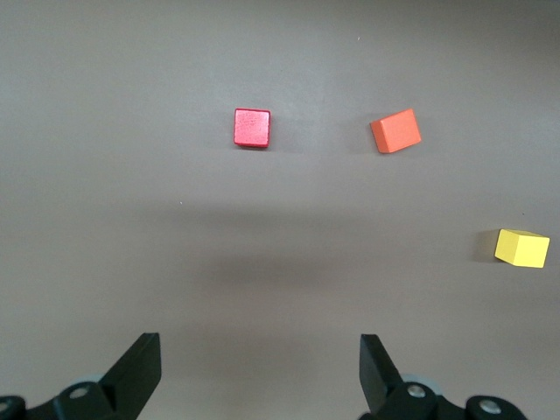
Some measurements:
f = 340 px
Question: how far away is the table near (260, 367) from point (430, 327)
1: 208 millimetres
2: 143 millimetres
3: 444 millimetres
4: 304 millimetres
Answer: 4

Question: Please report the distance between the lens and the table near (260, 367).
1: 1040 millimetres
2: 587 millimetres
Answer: 2

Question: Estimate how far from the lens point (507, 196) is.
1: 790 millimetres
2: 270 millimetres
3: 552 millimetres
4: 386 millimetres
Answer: 3

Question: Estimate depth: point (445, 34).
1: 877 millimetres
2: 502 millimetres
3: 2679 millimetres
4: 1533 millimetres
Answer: 2

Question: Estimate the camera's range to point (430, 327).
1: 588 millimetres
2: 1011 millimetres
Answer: 1

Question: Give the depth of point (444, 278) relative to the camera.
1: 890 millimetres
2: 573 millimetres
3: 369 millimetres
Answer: 2

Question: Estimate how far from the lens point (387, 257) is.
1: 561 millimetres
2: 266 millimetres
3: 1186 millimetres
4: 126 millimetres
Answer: 1

